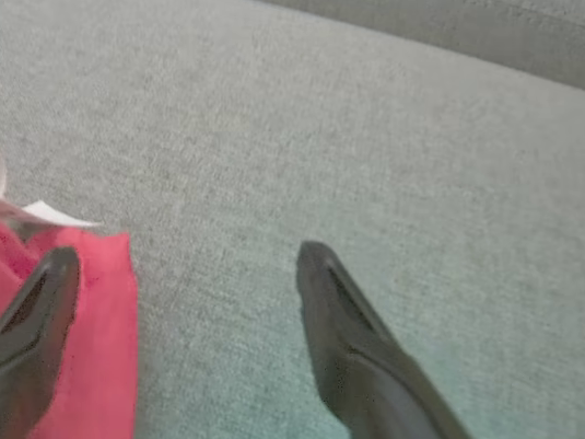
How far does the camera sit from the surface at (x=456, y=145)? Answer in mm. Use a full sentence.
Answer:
The distance between the camera and the surface at (x=456, y=145) comes out to 205 mm.
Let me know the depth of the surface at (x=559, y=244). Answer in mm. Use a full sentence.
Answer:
Looking through the camera, the surface at (x=559, y=244) is about 182 mm away.
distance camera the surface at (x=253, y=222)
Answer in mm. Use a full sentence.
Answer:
The surface at (x=253, y=222) is at a depth of 157 mm.
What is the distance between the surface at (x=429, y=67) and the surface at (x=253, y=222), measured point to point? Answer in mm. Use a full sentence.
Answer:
The actual distance between the surface at (x=429, y=67) and the surface at (x=253, y=222) is close to 123 mm.
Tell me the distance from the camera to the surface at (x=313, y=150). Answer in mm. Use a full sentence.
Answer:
From the viewpoint of this photo, the surface at (x=313, y=150) is 183 mm away.
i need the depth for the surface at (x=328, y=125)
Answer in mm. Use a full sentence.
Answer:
The scene depth at the surface at (x=328, y=125) is 194 mm.
